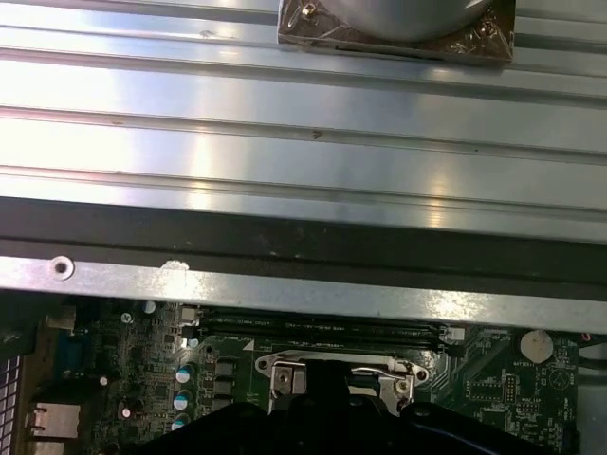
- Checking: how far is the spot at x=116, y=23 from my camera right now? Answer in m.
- 0.260 m
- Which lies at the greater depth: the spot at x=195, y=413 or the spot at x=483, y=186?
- The spot at x=483, y=186
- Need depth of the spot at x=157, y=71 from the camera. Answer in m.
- 0.260 m
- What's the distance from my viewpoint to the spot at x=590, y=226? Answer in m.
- 0.263 m
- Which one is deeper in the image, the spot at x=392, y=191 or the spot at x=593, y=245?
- The spot at x=392, y=191
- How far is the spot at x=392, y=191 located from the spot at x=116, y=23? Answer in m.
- 0.226 m
